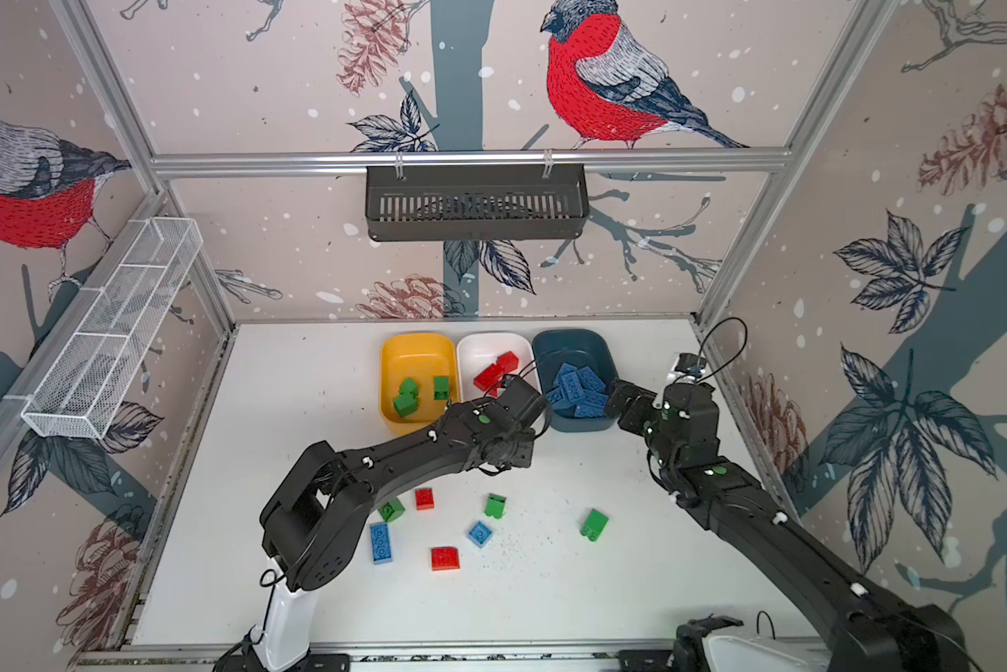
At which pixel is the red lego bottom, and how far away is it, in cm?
(444, 557), 84.9 cm
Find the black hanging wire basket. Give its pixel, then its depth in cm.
(543, 208), 107.8 cm
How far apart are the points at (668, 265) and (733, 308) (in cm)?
18.9
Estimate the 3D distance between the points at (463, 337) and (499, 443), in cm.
48.3
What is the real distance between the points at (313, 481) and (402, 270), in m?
0.753
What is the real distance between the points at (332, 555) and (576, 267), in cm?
90.3
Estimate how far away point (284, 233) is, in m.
1.093
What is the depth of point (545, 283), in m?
1.210
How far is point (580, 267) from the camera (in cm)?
117.6
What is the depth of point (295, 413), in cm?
106.6
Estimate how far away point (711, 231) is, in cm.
108.5
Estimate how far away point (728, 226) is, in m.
1.082
